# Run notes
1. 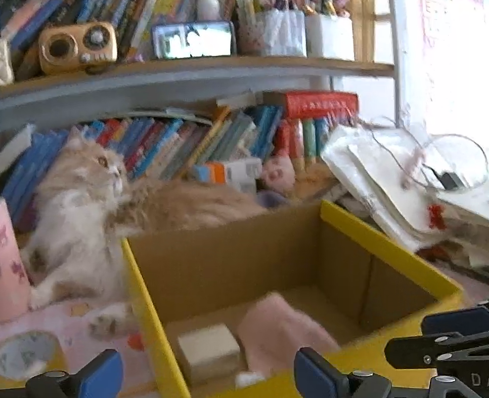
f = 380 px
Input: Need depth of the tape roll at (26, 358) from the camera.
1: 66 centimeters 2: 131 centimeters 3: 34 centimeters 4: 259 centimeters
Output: 3
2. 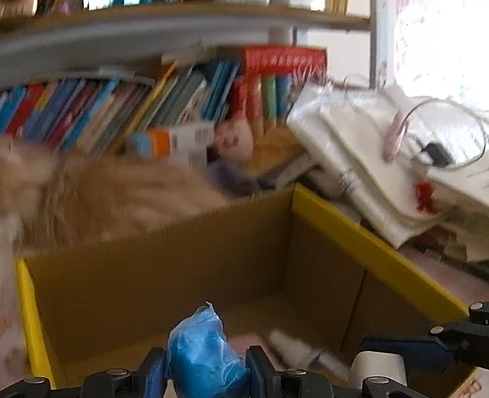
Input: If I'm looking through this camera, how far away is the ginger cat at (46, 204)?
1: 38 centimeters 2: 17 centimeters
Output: 1
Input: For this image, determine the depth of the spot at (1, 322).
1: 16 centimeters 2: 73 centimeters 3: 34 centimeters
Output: 3
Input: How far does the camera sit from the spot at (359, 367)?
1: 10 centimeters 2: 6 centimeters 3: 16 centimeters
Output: 3
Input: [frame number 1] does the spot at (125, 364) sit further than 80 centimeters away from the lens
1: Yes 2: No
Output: 2
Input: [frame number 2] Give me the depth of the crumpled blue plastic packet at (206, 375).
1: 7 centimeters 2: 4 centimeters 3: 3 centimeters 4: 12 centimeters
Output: 4
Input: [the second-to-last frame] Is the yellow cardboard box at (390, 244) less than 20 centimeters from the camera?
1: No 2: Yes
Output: 1
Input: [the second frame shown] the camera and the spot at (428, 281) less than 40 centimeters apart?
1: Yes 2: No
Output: 1
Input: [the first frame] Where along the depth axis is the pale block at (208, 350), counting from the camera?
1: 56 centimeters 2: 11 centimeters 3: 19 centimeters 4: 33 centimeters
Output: 4
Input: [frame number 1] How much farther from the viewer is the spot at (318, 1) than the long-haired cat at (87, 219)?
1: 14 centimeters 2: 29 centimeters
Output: 2
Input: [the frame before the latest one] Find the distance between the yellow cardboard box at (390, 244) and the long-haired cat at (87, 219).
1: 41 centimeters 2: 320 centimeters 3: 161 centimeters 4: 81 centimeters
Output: 1
